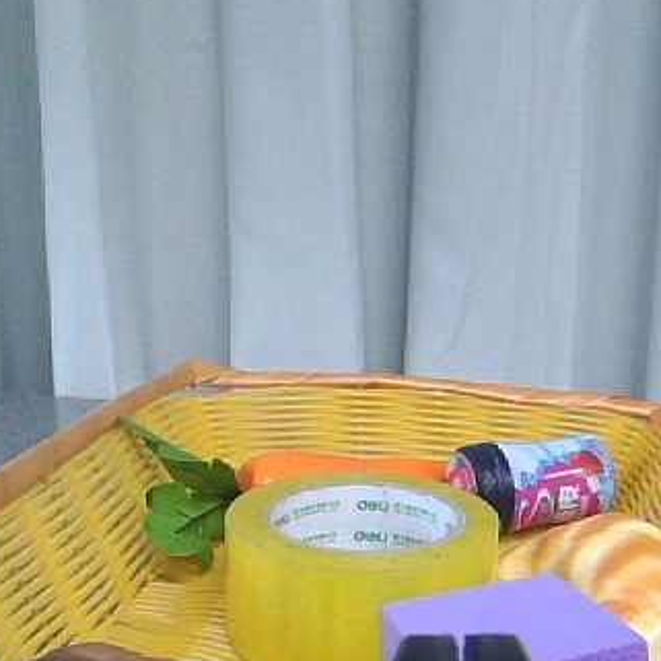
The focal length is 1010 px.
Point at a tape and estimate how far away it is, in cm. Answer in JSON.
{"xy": [322, 606], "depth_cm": 35.8}
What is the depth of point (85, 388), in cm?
76.6
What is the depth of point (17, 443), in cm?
62.9
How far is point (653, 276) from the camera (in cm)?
72.6
